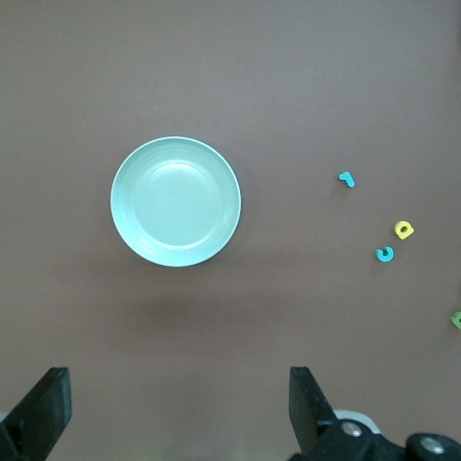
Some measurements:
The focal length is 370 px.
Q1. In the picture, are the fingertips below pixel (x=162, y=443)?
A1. Nope.

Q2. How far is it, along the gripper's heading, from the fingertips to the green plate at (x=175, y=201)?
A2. I'd say 17 in.

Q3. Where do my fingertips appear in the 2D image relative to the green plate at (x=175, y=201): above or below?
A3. In the 2D image, the fingertips are below the green plate at (x=175, y=201).

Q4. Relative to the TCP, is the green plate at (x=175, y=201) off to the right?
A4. Nope.

